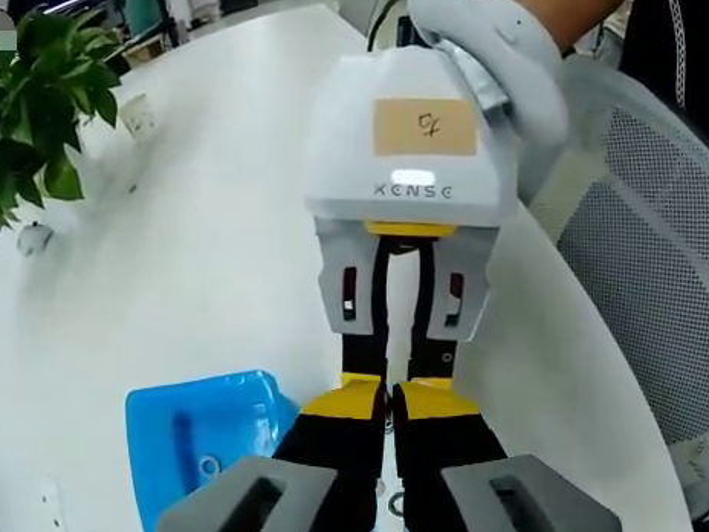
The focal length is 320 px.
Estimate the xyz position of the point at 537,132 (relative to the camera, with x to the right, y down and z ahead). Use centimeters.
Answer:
(5.1, -3.7, 7.4)

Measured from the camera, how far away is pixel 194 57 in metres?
0.851

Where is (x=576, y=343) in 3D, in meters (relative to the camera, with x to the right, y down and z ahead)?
(0.172, 0.065, 0.205)

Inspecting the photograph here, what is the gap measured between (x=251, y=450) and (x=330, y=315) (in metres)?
0.131

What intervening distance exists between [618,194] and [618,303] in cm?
10.6

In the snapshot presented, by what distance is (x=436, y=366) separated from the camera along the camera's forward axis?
6.18 inches

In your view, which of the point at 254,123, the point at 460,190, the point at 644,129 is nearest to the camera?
the point at 460,190

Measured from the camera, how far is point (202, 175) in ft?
1.293

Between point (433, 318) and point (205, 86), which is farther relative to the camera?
point (205, 86)

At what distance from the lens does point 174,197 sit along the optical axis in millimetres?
376

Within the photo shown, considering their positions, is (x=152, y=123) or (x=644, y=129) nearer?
(x=644, y=129)

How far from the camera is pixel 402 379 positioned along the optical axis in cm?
21.7

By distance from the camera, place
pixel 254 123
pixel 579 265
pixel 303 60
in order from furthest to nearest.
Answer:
pixel 303 60, pixel 254 123, pixel 579 265

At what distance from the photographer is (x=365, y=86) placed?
7.7 cm

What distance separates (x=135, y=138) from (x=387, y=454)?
646 mm

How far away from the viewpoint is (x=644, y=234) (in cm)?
20.3

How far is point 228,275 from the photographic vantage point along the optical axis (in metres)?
0.291

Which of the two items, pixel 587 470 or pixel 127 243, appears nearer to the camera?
pixel 587 470

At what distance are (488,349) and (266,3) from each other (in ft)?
21.511

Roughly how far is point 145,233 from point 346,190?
1.236 feet

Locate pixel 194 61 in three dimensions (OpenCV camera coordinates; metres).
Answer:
(-0.543, -0.641, 0.803)

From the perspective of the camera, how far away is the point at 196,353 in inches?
9.79

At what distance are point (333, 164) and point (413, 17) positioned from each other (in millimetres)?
53
